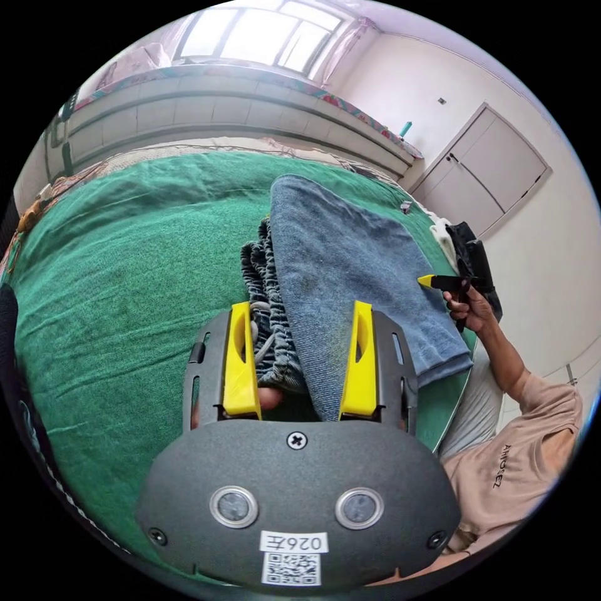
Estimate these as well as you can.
Operator: If I'm looking through this camera, how far away is point 153,329?
Robot: It's 5.4 inches away.
Operator: Need to know if point 385,231 is further from the camera than point 197,290. Write 1 for yes and 0 for no.
Robot: 1
Operator: 10 inches — is point 174,305 closer than that to the camera? Write 1 for yes and 0 for no.
Robot: 1
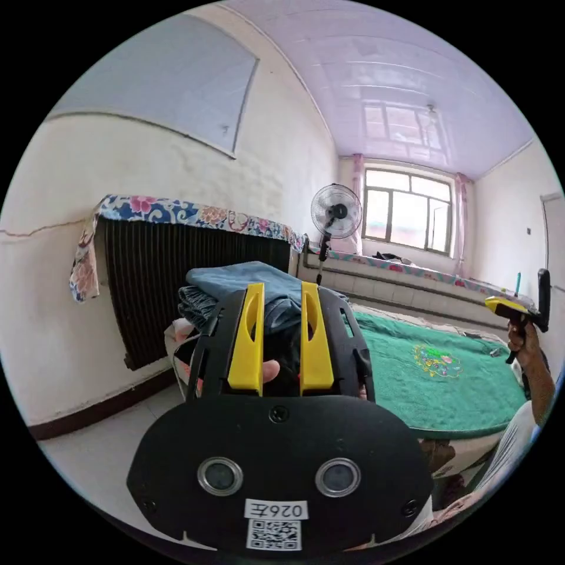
Operator: If I'm looking through this camera, how far away is point 305,263?
Robot: It's 80.7 inches away.
Operator: Need to know if point 312,170 is further from the camera than point 280,158. Write 1 for yes and 0 for no.
Robot: 1
Operator: 300 inches — is point 364,242 closer than that to the camera? Write 1 for yes and 0 for no.
Robot: 1
